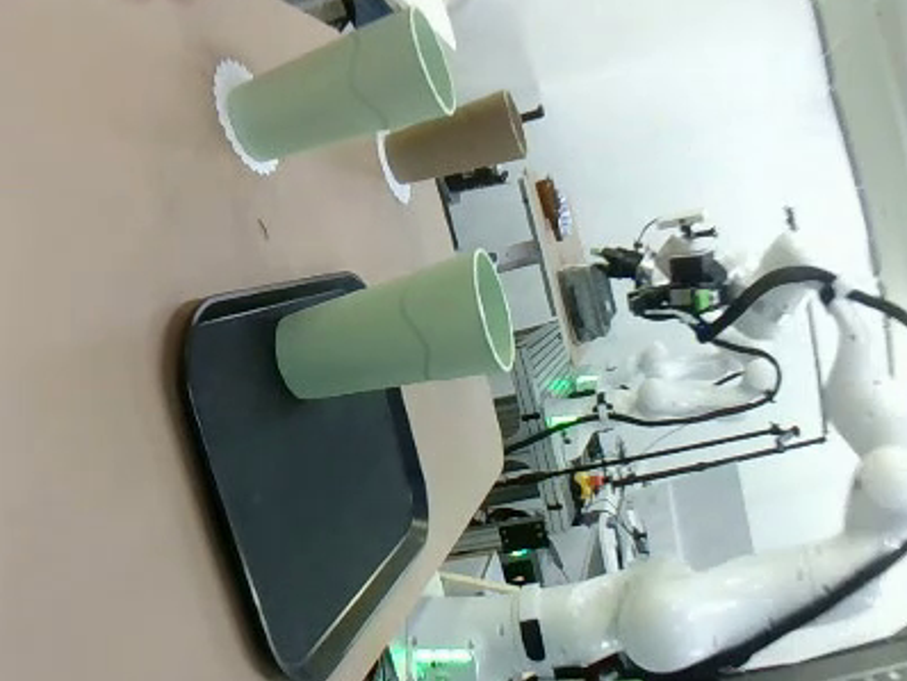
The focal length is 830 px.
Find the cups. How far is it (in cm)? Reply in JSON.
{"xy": [397, 326], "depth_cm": 54.6}
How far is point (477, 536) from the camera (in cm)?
267.8
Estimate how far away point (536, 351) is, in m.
2.67
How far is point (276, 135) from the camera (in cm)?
59.5
